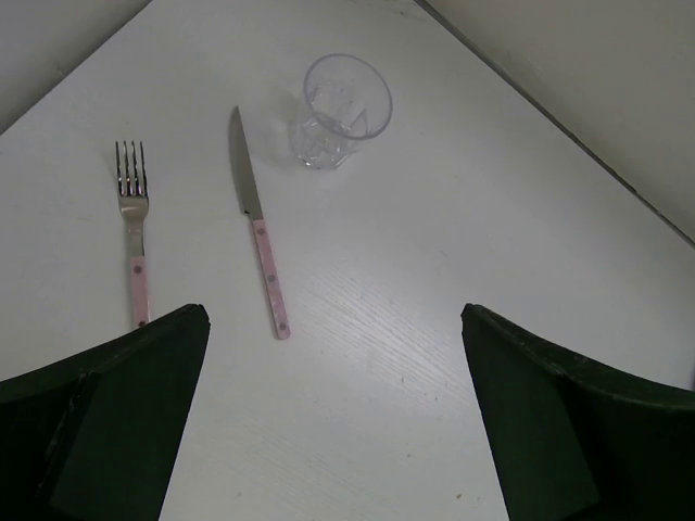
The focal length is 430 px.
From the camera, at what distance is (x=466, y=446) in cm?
44.0

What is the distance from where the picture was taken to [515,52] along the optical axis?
1.817 ft

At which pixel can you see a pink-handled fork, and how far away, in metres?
(133, 228), 0.366 metres

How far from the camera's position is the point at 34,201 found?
34.5 cm

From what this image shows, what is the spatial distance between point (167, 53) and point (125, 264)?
21.2cm

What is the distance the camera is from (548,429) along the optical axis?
0.086 m

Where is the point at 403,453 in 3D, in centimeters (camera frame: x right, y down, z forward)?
(5.2, 18.3, 41.4)

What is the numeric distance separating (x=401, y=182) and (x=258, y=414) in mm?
281

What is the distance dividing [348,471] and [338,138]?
302 millimetres

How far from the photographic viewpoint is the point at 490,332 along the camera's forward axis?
122 mm

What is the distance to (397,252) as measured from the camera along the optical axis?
455 millimetres

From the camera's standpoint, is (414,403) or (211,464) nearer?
(211,464)

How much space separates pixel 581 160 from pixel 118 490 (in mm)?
652

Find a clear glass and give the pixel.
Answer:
(345,110)

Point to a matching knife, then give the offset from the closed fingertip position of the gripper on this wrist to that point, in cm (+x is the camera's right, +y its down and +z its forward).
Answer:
[258, 228], offset (-8.1, -5.3, 25.5)

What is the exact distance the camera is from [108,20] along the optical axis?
0.397 metres

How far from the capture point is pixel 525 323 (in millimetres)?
496

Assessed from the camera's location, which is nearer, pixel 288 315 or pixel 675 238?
pixel 288 315

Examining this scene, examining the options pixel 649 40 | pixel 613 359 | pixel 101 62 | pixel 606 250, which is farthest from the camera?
pixel 606 250

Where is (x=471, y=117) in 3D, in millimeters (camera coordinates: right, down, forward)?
(152, -187, 531)
